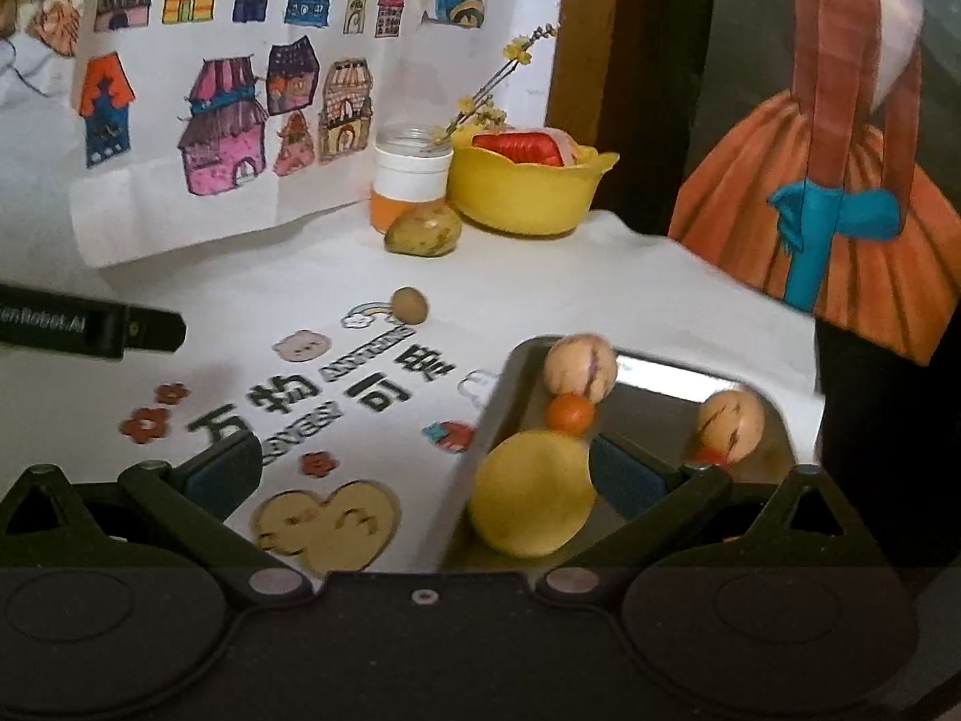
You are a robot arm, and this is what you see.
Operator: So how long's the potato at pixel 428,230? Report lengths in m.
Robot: 0.072
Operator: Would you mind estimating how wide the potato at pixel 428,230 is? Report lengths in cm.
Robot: 5.0
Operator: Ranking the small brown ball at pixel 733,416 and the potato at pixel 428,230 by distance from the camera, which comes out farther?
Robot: potato
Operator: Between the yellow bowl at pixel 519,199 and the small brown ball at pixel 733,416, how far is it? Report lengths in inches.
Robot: 12.9
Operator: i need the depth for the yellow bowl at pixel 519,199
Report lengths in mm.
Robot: 519
